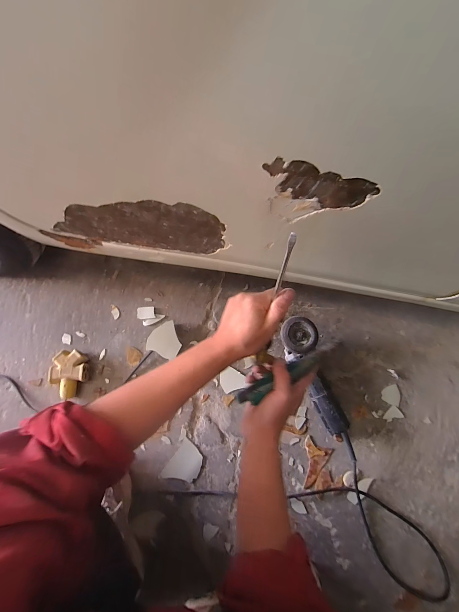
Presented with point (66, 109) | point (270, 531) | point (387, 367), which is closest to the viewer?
point (270, 531)

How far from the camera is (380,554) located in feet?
1.908

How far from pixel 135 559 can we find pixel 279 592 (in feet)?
1.338

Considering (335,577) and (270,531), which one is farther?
(335,577)

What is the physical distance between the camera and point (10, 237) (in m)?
0.564

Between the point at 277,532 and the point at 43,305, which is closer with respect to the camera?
the point at 277,532

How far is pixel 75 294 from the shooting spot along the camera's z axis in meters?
0.765

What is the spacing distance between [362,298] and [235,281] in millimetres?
369

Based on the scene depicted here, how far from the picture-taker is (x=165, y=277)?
30.94 inches

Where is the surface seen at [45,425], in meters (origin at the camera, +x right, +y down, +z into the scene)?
(-0.189, 0.124, 0.276)

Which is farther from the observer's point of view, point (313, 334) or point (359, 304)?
point (359, 304)

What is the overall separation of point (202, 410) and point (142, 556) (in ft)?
1.004

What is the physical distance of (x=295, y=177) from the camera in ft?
0.818

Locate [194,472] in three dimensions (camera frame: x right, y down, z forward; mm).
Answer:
(-82, 386, 619)

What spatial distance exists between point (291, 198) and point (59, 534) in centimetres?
37.0

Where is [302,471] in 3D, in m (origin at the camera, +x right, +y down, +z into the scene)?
(0.174, 0.393, 0.634)

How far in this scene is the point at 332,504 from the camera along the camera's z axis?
24.20 inches

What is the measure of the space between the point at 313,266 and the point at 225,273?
25.1 centimetres

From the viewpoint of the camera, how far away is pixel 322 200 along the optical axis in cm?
27.3

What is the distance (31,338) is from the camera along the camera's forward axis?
72.1 centimetres

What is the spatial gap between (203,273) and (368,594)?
0.817 meters

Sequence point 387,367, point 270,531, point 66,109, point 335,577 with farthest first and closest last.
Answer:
point 387,367 > point 335,577 > point 66,109 > point 270,531

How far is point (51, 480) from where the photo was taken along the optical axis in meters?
0.236
